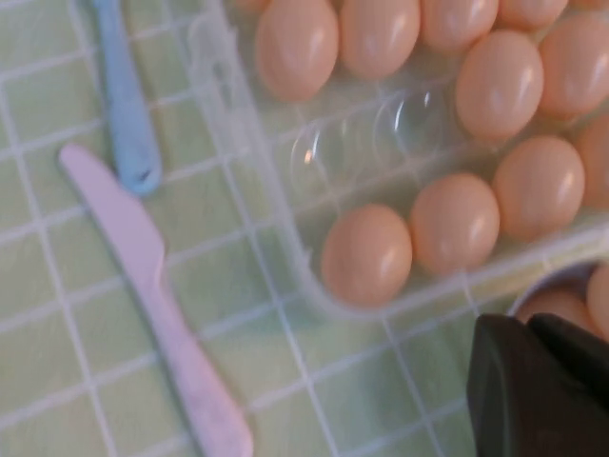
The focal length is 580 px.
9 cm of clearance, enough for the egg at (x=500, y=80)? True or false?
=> True
